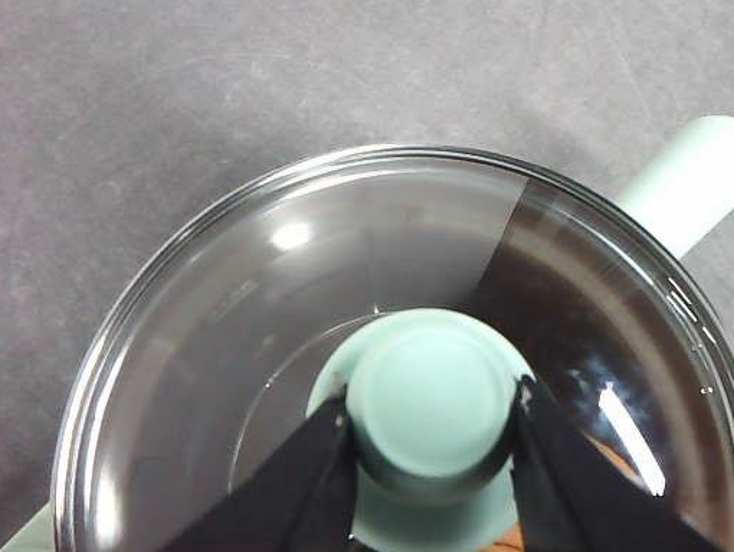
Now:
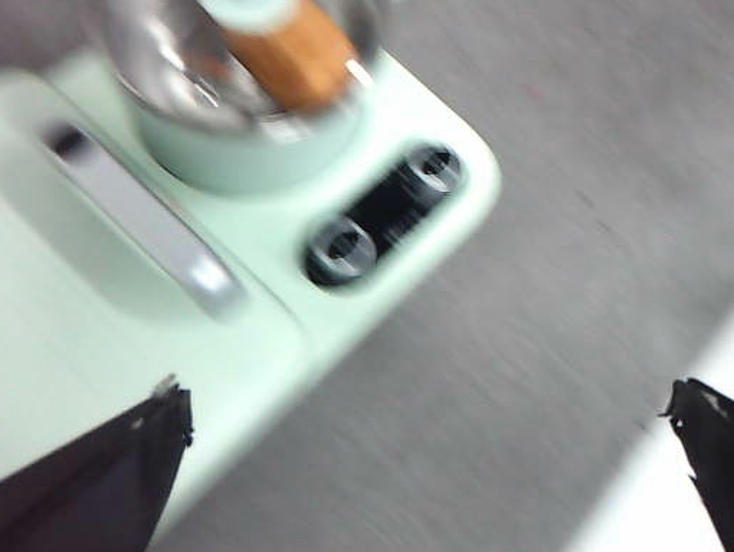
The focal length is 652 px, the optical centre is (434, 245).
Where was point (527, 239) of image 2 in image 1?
out of view
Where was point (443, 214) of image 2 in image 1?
out of view
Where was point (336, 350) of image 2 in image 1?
out of view
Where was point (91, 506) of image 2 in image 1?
on the gripper
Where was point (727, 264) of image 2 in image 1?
out of view
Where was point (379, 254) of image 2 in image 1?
out of view
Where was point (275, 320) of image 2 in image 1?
out of view
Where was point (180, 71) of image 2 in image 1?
out of view
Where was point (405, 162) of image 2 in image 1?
out of view
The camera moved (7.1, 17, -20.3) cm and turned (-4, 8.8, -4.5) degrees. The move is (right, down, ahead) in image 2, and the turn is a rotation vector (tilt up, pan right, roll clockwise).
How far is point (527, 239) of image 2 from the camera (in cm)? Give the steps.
Same point in image 1: out of view, so can't triangulate
Depth by eye ≈ 50.7 cm
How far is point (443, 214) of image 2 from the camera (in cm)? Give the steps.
Same point in image 1: out of view, so can't triangulate
Depth by eye ≈ 43.7 cm
